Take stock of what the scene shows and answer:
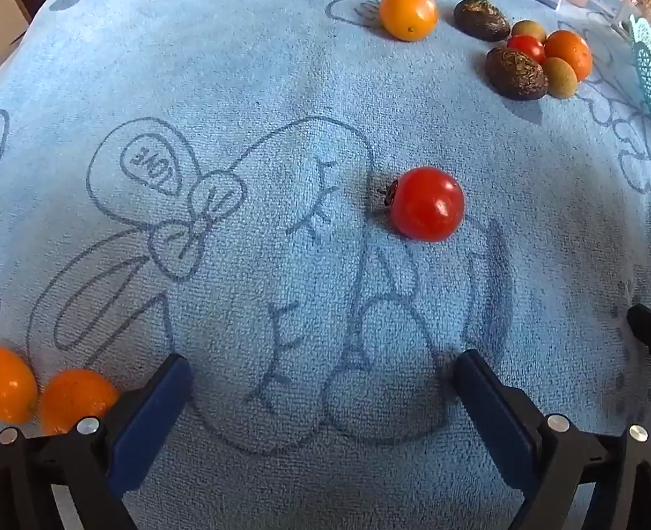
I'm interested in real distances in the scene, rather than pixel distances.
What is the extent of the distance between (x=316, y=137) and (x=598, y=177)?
0.534ft

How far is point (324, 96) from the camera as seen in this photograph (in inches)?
5.85

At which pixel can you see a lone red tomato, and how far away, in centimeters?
(427, 203), 11.0 centimeters

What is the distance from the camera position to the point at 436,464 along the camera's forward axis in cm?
9.7

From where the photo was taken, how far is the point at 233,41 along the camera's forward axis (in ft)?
0.543

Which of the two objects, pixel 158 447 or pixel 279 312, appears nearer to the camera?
pixel 158 447

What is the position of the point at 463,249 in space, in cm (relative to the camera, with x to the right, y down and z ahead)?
(5.6, -0.6, 12.5)

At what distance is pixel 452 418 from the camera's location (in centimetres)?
10.2

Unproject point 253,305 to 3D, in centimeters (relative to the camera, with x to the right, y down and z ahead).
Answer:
(-2.6, 1.4, 11.6)

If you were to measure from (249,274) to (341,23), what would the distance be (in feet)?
0.557

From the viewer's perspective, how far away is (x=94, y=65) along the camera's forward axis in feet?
0.513

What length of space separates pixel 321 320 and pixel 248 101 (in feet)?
0.374

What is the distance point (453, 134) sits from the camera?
14.3cm

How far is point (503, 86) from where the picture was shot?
0.149 m

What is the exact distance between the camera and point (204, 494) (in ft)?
0.308

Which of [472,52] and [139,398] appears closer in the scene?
[139,398]

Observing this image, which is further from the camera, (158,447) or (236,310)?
(236,310)
